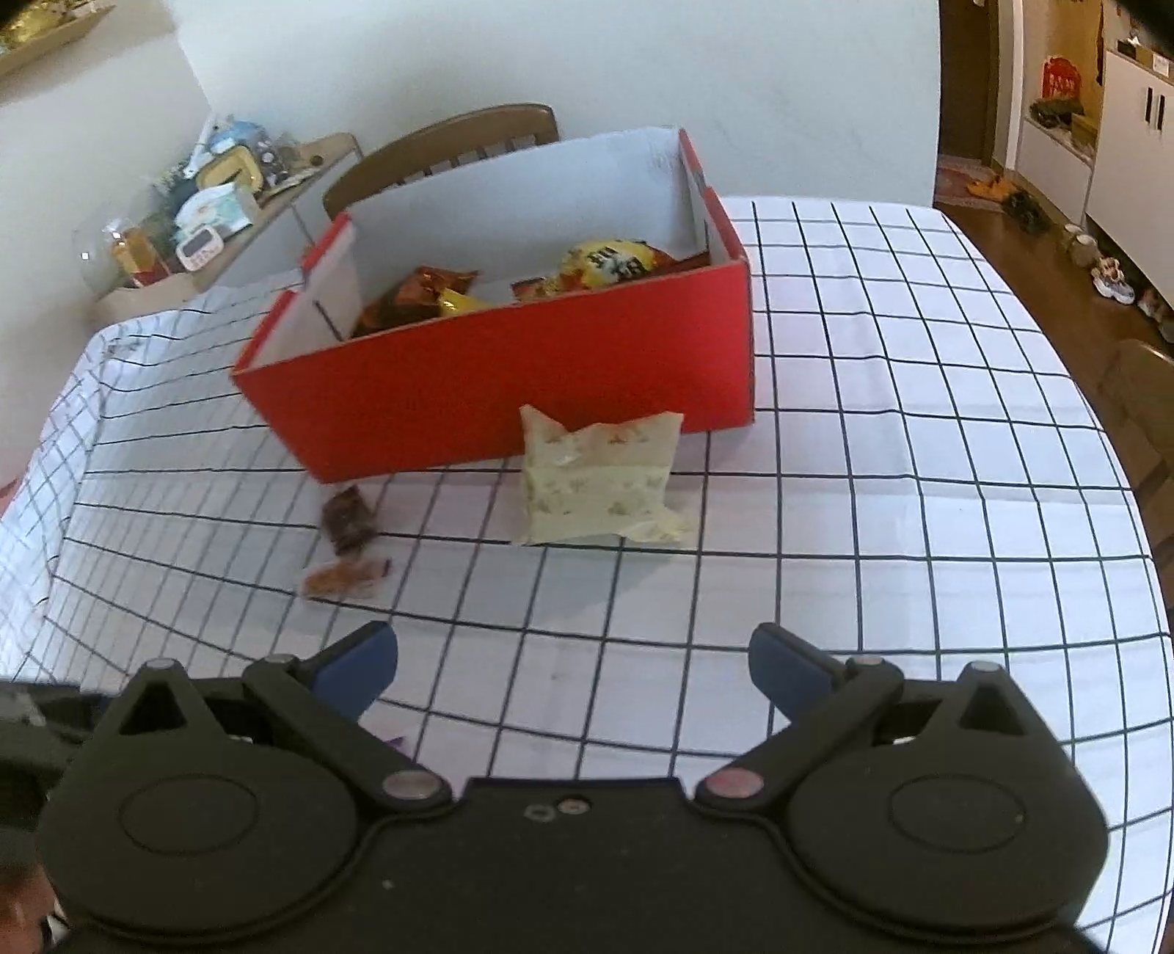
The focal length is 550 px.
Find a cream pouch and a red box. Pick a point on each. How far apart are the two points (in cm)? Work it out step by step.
Cream pouch: pixel (599, 478), depth: about 24.1 cm
Red box: pixel (514, 375), depth: about 25.6 cm
Gap in the image plane: about 6.4 cm
Depth gap = 25.6 - 24.1 = 1.5 cm
Straight-line distance = sqrt(gap in the image plane^2 + depth gap^2) = sqrt(6.4^2 + 1.5^2) = 6.6 cm
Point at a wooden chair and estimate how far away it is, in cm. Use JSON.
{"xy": [448, 151], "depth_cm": 83.9}
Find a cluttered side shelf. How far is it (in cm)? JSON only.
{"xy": [181, 291], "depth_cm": 63.7}
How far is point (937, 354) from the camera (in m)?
0.289
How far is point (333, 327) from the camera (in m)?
0.358
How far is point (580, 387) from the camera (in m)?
0.263
